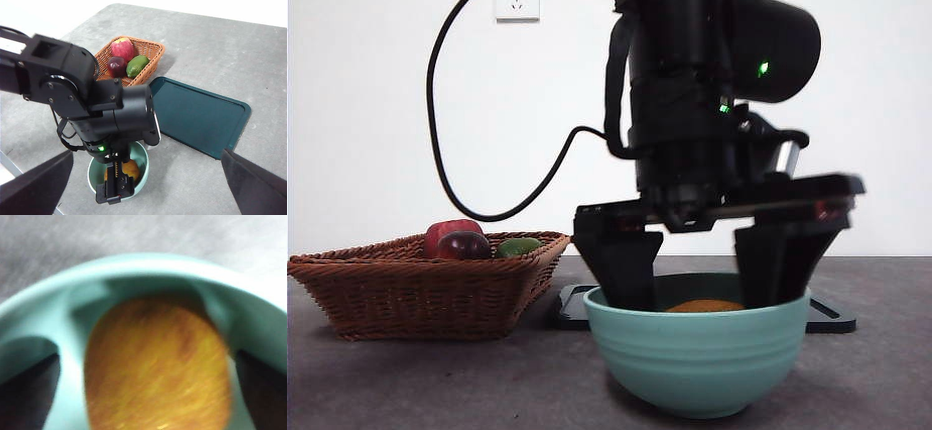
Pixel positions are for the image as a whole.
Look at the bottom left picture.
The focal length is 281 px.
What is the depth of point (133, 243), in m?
0.124
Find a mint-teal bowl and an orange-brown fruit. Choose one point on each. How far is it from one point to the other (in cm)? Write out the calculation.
Mint-teal bowl: at (133, 269), depth ≈ 7.2 cm
Orange-brown fruit: at (157, 373), depth ≈ 9.1 cm
Difference across the image ≈ 3.3 cm
Depth difference = 9.1 − 7.2 = 1.9 cm
Distance = √(difference across the image² + depth difference²) = √(3.3² + 1.9²) = 3.8 cm
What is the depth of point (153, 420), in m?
0.092
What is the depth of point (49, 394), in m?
0.111
